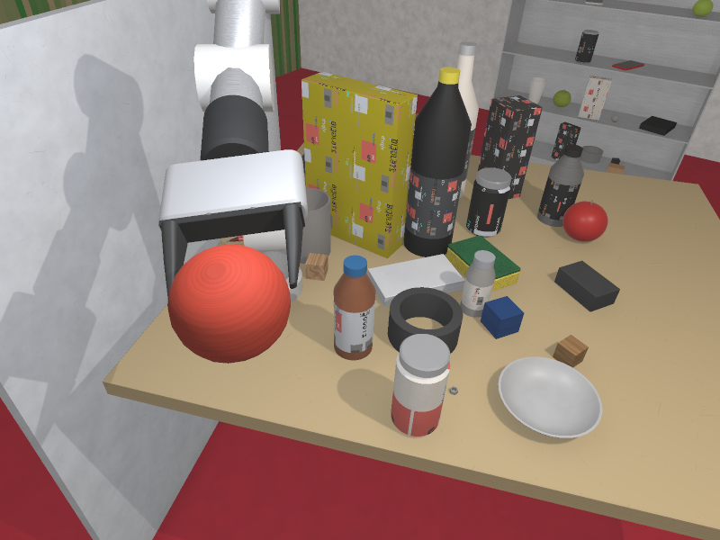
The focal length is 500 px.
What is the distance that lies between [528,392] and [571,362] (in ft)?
0.27

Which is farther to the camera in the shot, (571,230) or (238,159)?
(571,230)

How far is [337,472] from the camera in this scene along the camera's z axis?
1368mm

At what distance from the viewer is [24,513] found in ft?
4.13

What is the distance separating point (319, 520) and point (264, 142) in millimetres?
1111

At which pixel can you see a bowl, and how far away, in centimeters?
(550, 397), 65.2 centimeters

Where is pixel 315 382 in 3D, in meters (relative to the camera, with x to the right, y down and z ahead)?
(-0.059, 0.150, 0.666)

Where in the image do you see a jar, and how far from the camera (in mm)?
[419, 384], 541 mm

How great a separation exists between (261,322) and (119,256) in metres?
0.71

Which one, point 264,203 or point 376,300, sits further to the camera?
point 376,300

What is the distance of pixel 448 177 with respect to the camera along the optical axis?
2.628ft

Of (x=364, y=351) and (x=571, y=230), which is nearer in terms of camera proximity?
(x=364, y=351)

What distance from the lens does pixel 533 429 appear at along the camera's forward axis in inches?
23.23

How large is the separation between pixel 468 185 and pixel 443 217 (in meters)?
0.30

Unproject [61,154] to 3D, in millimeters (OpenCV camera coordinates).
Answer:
(-445, -172, 748)

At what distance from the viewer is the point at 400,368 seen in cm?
55.3

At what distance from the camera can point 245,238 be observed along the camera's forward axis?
2.328 ft

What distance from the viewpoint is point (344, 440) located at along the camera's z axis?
1.978 ft

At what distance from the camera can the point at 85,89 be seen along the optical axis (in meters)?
0.77
